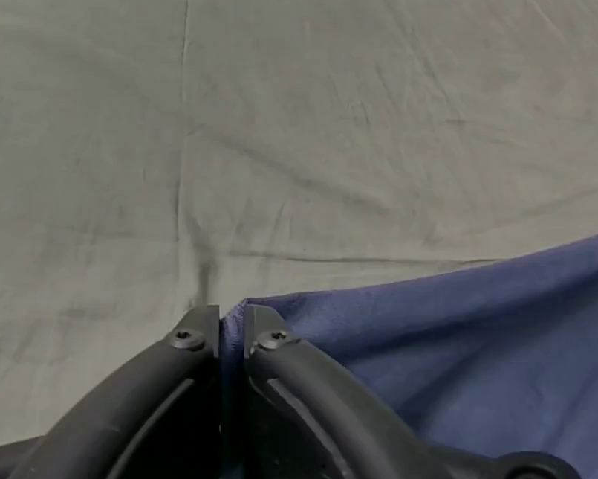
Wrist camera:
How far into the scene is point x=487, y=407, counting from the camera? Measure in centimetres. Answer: 19.5
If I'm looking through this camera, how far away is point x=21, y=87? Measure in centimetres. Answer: 25.6
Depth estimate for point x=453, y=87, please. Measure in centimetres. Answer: 34.3
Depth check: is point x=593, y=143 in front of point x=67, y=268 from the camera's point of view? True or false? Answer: false
